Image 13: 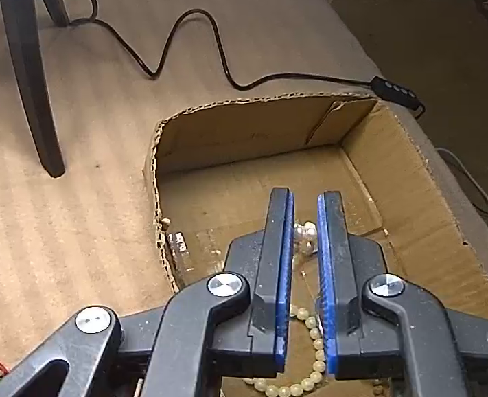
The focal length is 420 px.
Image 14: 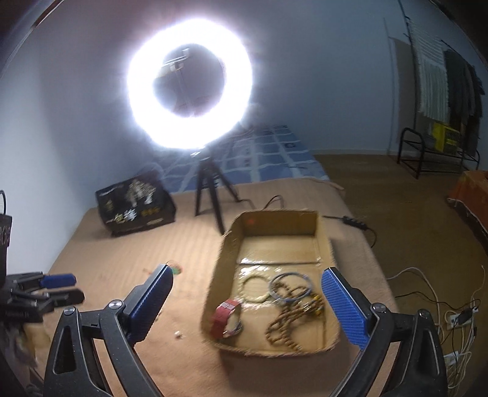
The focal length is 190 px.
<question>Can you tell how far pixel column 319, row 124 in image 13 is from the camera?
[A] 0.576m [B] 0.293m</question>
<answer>B</answer>
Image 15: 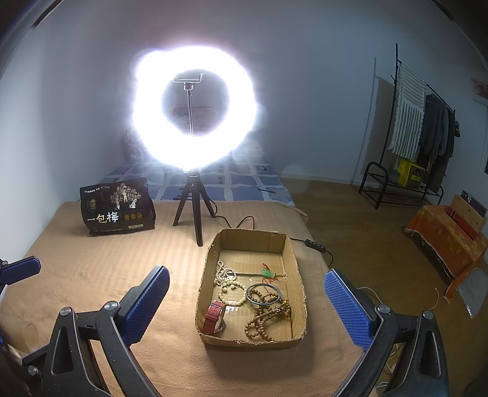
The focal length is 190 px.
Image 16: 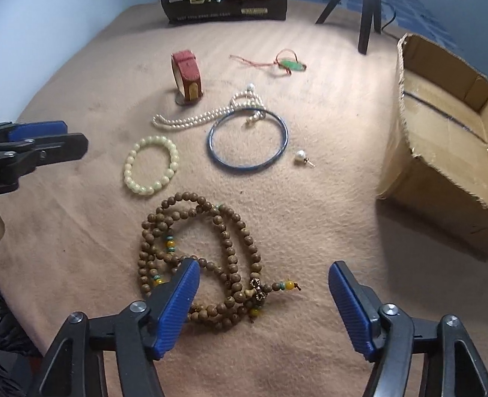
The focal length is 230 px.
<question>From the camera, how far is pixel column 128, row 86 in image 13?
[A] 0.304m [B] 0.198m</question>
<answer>A</answer>
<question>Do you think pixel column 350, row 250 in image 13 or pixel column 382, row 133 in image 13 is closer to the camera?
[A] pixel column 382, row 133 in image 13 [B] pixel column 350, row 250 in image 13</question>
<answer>B</answer>
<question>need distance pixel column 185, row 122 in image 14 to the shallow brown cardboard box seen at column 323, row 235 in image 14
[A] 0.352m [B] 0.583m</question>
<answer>A</answer>
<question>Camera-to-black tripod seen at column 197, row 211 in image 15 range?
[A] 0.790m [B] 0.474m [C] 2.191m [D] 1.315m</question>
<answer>B</answer>
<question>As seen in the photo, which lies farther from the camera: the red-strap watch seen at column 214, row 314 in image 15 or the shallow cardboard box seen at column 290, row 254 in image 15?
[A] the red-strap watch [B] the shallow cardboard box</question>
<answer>B</answer>
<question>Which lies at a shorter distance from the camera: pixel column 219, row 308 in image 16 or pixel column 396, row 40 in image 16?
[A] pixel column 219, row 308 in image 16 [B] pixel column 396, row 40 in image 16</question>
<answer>A</answer>
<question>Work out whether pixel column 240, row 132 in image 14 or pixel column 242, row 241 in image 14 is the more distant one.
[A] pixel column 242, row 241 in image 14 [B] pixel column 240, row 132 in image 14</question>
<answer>B</answer>
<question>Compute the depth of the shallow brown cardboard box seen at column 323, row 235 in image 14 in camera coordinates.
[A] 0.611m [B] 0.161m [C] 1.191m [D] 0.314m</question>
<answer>D</answer>
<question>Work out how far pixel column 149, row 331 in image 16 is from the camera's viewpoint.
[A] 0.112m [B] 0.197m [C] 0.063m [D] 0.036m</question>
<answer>C</answer>
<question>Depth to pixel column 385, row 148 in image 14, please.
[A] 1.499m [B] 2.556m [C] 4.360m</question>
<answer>A</answer>
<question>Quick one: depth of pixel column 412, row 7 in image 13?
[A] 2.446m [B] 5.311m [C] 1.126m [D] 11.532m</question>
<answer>C</answer>
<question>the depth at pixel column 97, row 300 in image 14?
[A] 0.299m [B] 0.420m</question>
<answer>A</answer>
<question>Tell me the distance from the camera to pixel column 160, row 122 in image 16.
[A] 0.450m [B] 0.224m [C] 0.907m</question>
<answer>B</answer>
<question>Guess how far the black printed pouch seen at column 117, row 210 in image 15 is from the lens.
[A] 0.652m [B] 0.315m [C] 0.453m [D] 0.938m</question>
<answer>C</answer>
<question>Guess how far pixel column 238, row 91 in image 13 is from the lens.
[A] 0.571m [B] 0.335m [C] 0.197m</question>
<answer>B</answer>
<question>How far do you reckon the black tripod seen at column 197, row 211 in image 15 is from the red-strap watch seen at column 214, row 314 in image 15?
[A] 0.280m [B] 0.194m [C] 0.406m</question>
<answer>A</answer>
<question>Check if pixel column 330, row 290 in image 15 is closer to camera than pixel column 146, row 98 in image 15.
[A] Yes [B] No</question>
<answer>A</answer>
